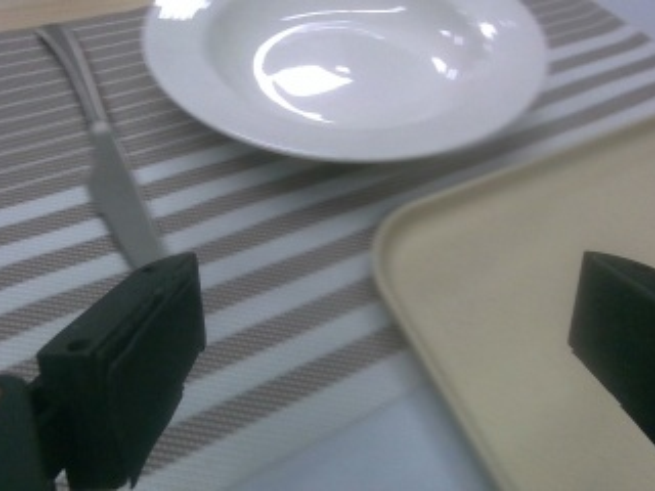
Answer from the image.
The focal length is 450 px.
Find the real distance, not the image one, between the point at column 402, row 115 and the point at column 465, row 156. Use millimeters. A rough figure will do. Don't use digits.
Forty millimetres.

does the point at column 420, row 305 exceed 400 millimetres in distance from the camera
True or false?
False.

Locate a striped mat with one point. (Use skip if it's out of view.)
column 3, row 297

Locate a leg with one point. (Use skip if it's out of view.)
skip

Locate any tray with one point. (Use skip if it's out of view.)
column 647, row 193

